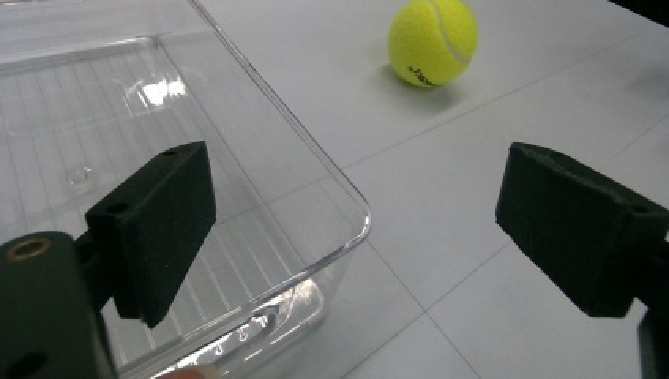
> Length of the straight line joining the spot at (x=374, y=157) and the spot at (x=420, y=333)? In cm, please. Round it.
approximately 10 cm
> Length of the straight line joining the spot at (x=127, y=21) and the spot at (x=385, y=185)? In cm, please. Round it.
approximately 25 cm
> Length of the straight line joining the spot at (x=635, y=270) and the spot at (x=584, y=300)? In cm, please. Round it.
approximately 1 cm
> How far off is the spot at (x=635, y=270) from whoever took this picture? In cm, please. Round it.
approximately 7 cm
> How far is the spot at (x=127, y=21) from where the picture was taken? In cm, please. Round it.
approximately 27 cm
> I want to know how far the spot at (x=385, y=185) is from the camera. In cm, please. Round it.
approximately 20 cm
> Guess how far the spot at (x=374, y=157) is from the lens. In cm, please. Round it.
approximately 21 cm
